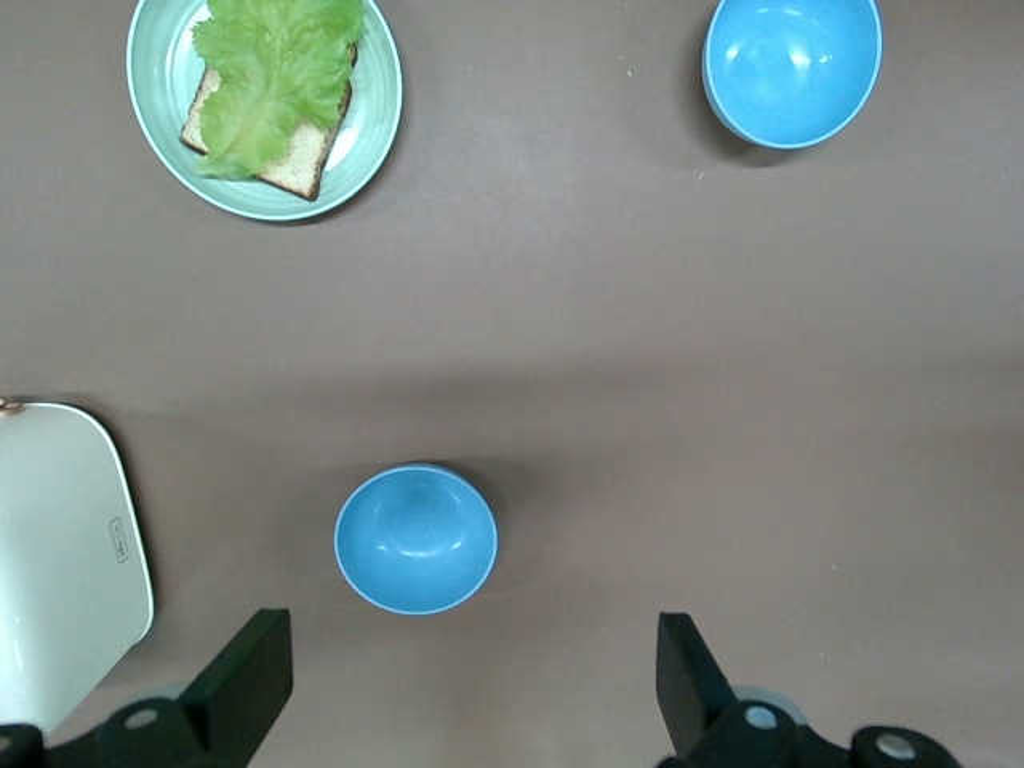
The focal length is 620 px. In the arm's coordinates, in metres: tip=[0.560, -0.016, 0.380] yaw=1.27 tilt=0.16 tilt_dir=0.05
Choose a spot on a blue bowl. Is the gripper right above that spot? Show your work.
Blue bowl: at (413, 532)
Where the gripper would land: (478, 356)
Offset right in the picture ≈ -0.065 m
Offset up in the picture ≈ -0.156 m
Picture right, in the arm's axes = (cos(yaw), sin(yaw)) = (cos(1.27), sin(1.27)) = (0.296, 0.955)
Picture up, in the arm's axes = (-sin(yaw), cos(yaw)) = (-0.955, 0.296)
Move = offset right × picture right + offset up × picture up = -0.065 × (0.296, 0.955) + (-0.156) × (-0.955, 0.296) = (0.130, -0.108) m
Goal = tip + move = (0.560, -0.016) + (0.130, -0.108) = (0.690, -0.124) m
Length of the move = √(0.130² + (-0.108)²) = 0.169 m
Lined up (within 0.02 m)? 0.169 ≥ 0.02, so no
